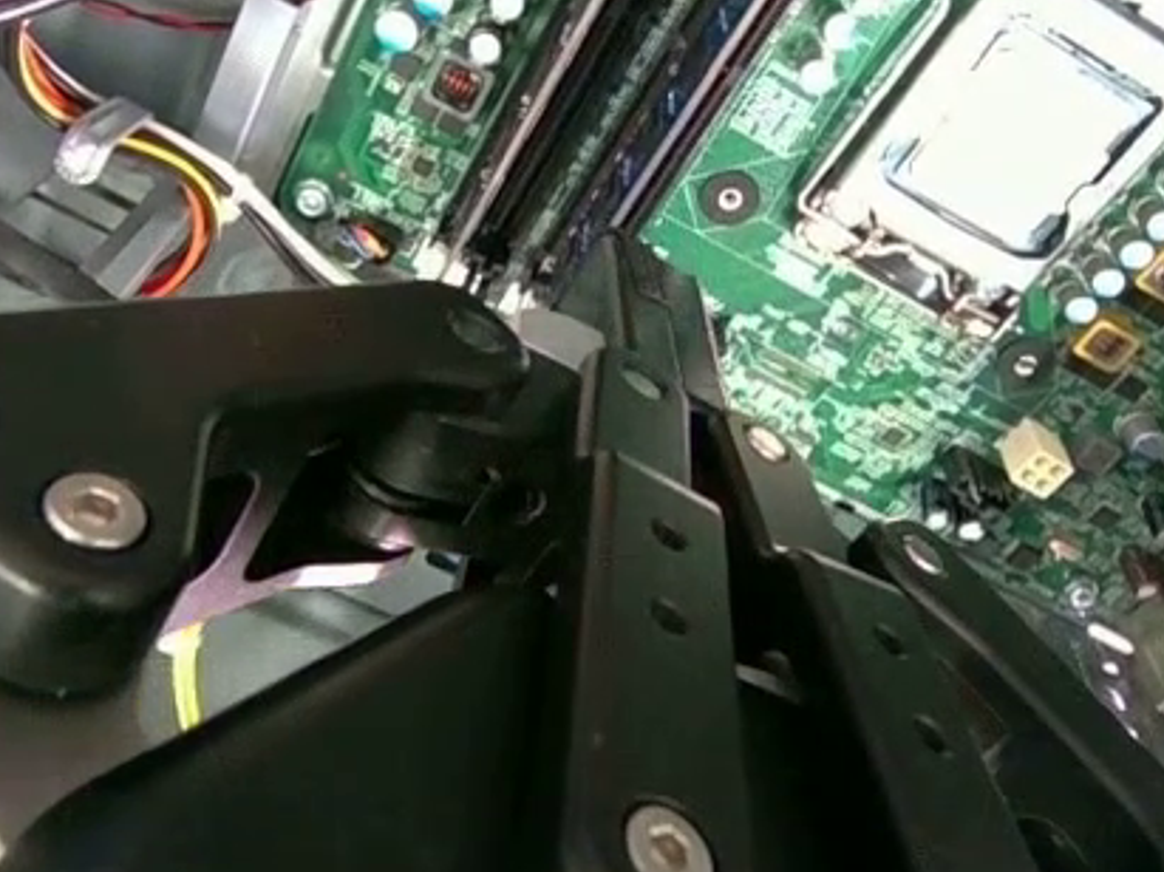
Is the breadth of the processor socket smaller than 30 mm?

no

